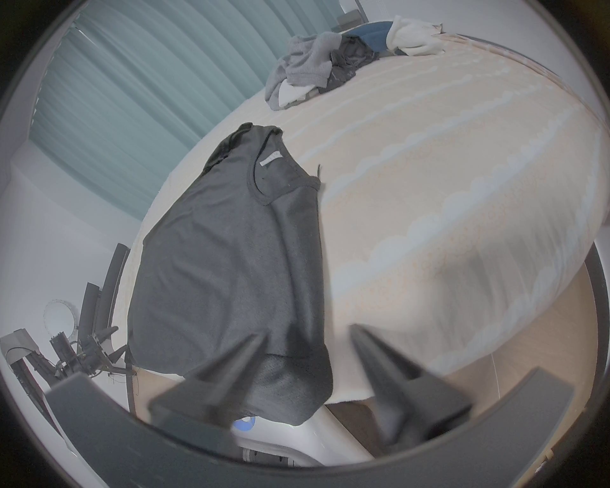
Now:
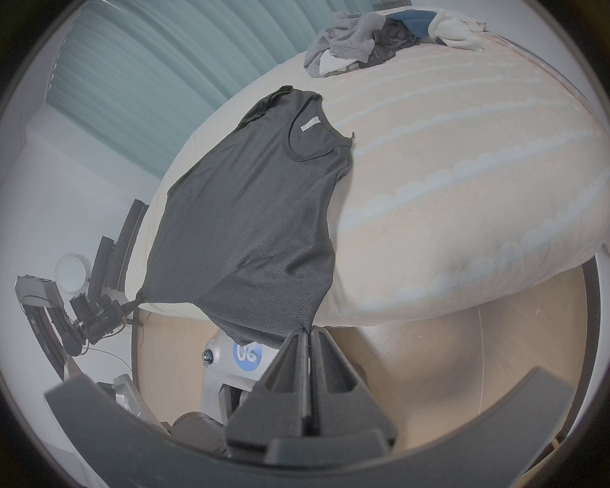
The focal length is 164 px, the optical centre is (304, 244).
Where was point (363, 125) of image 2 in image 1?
[327, 161]
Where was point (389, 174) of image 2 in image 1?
[361, 228]
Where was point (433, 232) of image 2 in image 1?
[423, 308]
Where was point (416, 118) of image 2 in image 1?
[386, 144]
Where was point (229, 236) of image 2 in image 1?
[193, 307]
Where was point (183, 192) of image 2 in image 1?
[156, 244]
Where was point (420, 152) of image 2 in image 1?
[397, 191]
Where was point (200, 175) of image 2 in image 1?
[169, 226]
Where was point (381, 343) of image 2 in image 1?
hidden
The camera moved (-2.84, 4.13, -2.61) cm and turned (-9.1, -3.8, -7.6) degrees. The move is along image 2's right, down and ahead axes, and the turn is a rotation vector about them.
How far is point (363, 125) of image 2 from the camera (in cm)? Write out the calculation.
Match in image 1: (327, 161)
Lens distortion: too large to triangulate
Depth by eye: about 17.3 cm
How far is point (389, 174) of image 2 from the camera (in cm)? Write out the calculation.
Match in image 1: (361, 228)
Lens distortion: too large to triangulate
Depth by eye: about 13.4 cm
